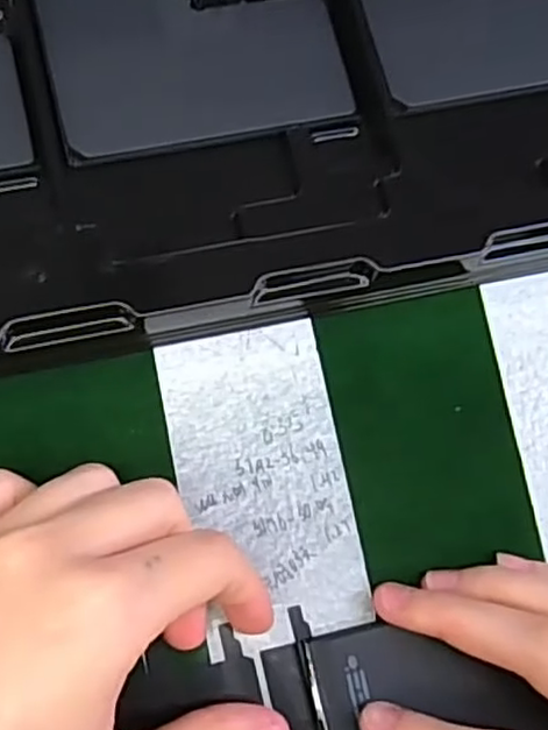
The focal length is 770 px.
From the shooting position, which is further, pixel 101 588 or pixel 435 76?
pixel 435 76

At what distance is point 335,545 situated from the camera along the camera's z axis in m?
0.234

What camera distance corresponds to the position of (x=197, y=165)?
23.7 cm

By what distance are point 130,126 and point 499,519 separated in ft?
0.547

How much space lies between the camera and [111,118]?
232mm

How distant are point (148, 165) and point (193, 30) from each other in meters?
0.047

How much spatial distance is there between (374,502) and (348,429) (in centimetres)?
2.4

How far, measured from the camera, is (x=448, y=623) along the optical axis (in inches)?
8.42

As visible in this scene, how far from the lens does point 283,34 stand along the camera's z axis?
0.250 metres

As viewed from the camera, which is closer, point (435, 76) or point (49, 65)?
point (49, 65)

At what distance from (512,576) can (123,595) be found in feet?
0.383

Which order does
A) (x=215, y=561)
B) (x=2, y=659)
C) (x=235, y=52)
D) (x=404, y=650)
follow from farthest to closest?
1. (x=235, y=52)
2. (x=404, y=650)
3. (x=215, y=561)
4. (x=2, y=659)

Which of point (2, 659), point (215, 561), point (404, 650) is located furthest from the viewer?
point (404, 650)

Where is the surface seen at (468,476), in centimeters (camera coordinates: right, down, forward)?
(6.0, 3.6, 24.7)

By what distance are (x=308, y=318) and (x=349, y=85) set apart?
73 millimetres

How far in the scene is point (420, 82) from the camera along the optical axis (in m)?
0.253

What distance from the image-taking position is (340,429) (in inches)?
9.53

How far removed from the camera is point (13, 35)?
23.1 cm

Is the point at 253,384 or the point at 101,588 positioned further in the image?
the point at 253,384

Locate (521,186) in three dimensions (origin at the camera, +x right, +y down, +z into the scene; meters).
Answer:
(0.075, -0.054, 0.251)

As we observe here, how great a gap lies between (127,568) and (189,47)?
16.3cm

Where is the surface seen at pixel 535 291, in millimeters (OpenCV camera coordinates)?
(85, -24, 267)

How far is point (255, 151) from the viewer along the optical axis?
24.0 cm
